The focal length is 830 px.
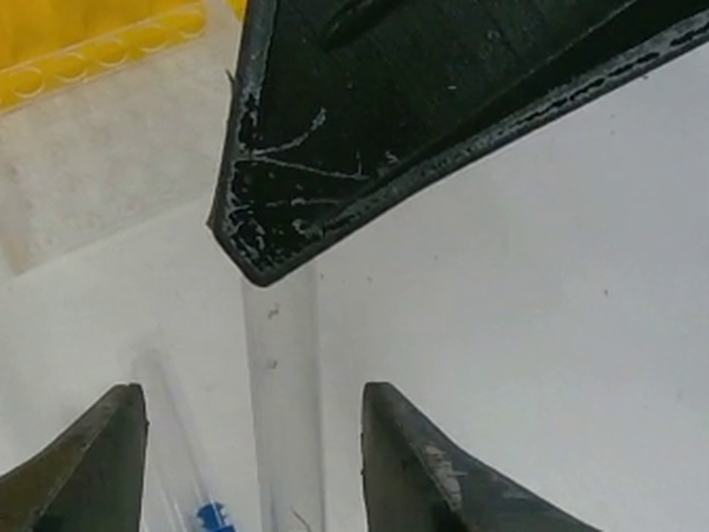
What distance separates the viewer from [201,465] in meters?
0.313

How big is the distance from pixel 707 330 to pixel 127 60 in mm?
290

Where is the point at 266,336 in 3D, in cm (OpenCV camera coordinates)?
(-3.7, 2.9, 34.0)

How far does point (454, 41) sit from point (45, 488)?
2.90 inches

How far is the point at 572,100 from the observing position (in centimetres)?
10.4

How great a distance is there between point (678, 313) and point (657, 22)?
31.2cm

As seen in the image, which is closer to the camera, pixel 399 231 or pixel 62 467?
pixel 62 467

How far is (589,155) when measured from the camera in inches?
16.29

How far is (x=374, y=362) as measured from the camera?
347 mm

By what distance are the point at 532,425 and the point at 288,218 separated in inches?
10.17

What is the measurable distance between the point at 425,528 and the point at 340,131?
5.2 cm

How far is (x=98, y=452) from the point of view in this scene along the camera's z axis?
0.343ft

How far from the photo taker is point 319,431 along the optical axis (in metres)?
0.329

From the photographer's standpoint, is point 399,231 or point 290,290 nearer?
point 290,290

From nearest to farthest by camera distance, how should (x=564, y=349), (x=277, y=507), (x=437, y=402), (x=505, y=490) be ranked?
1. (x=505, y=490)
2. (x=277, y=507)
3. (x=437, y=402)
4. (x=564, y=349)

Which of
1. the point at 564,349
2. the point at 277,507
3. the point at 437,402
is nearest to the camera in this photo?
the point at 277,507

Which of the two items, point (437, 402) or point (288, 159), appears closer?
point (288, 159)

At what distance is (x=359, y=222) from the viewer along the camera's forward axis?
117mm

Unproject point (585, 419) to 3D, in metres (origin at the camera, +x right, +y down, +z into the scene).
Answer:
(0.096, 0.065, 0.356)

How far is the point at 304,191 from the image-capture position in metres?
0.114

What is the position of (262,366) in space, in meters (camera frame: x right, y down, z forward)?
(-0.038, 0.041, 0.335)

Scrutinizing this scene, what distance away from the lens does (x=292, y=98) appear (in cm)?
10.9

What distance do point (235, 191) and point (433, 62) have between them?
31 millimetres
